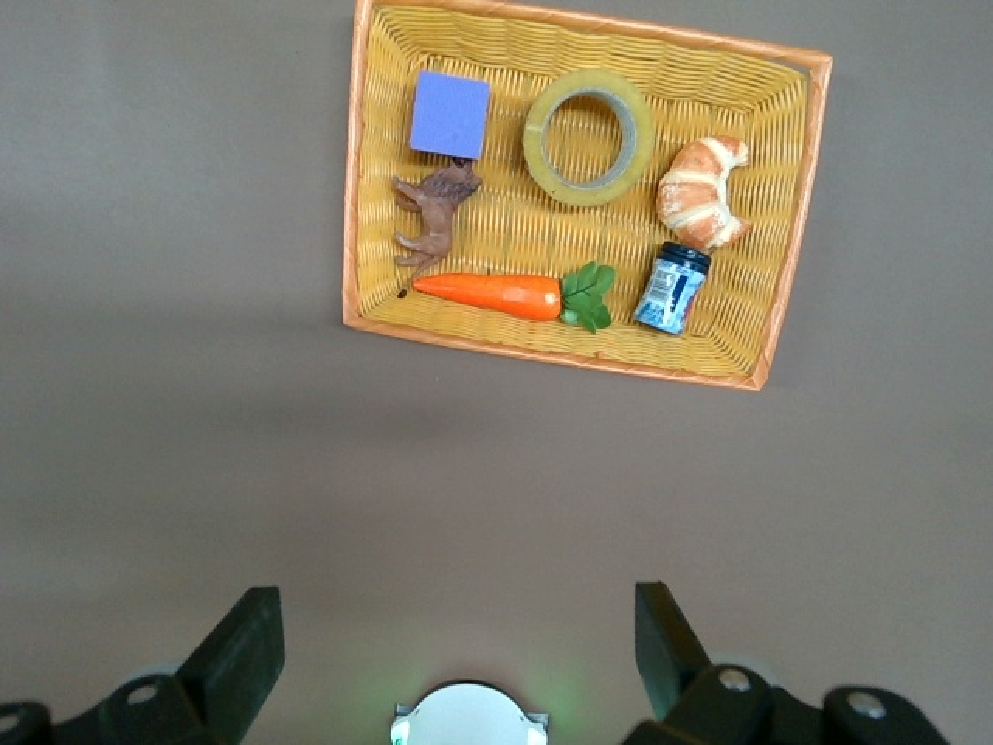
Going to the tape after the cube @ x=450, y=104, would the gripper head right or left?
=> right
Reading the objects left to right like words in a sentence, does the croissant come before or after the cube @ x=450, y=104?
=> after
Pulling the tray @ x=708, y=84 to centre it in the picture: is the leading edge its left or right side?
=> left
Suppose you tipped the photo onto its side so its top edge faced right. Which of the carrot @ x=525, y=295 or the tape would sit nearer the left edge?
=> the carrot
